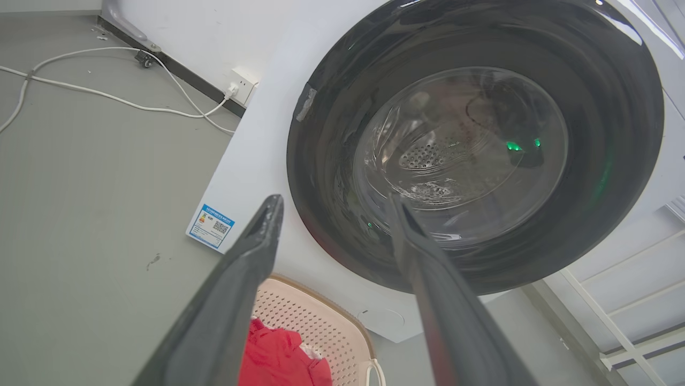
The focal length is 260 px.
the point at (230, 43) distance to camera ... 0.954 meters
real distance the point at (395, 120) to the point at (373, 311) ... 0.477 meters
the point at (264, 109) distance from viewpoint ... 0.398 meters
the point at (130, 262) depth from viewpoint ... 0.511 meters
